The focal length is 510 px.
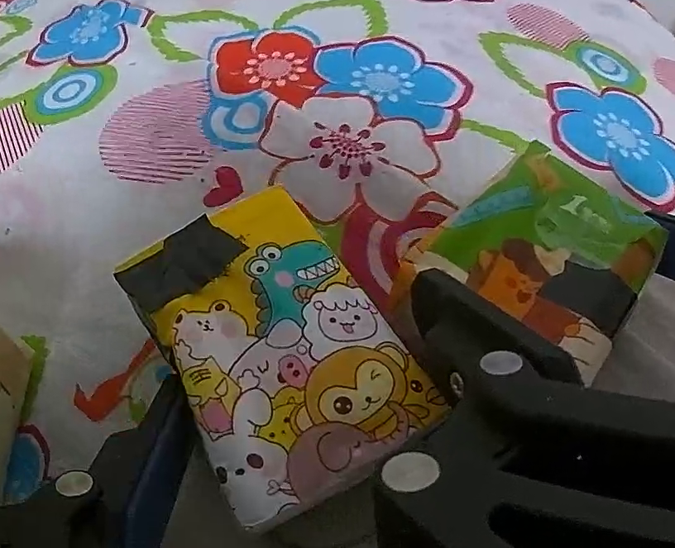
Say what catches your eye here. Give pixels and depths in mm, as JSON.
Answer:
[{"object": "yellow cartoon tissue pack", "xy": [287, 353], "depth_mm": 105}, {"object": "flowered table", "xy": [303, 26], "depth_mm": 239}]

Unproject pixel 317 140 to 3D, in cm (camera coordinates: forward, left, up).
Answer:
(18.8, 0.7, 5.0)

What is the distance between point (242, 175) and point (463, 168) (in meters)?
0.081

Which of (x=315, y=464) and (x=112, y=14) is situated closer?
(x=315, y=464)

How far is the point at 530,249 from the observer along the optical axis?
0.126 metres

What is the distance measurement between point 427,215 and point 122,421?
115 mm

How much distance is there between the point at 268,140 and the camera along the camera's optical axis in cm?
18.8

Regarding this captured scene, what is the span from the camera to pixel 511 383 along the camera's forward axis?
76 millimetres

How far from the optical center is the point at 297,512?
3.60 inches

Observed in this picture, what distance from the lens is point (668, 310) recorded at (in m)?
0.150

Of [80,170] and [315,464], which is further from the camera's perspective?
[80,170]

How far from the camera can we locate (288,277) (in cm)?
11.5

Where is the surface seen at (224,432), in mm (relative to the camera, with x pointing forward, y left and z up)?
(97, 22, -32)

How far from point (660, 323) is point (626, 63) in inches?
6.98

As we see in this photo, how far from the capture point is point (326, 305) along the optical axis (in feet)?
0.368

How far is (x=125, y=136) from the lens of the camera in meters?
0.188

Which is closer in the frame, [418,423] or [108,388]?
[418,423]

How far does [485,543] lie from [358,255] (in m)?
0.114
